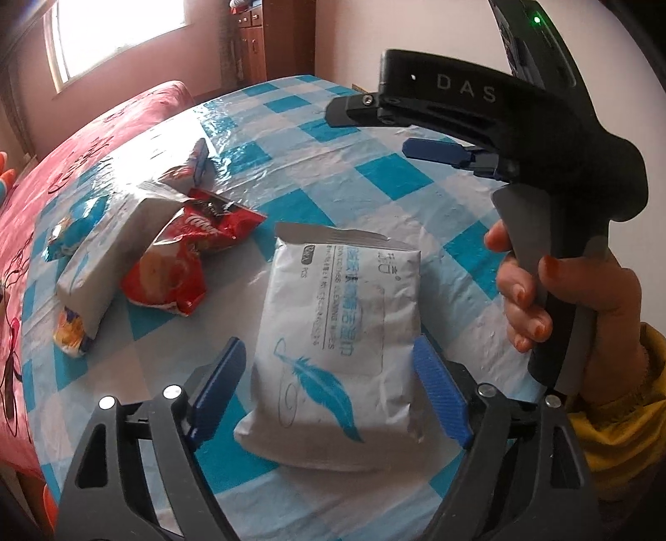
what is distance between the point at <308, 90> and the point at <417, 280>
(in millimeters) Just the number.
392
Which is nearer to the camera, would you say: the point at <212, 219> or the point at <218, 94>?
point at <212, 219>
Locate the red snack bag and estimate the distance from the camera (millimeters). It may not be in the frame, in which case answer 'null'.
<187, 258>, 139 mm
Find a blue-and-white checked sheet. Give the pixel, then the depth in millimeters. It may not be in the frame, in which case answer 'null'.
<375, 174>, 223 mm
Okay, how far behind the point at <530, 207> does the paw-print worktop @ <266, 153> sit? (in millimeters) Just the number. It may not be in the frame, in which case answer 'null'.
null
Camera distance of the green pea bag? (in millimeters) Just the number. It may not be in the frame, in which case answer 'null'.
null
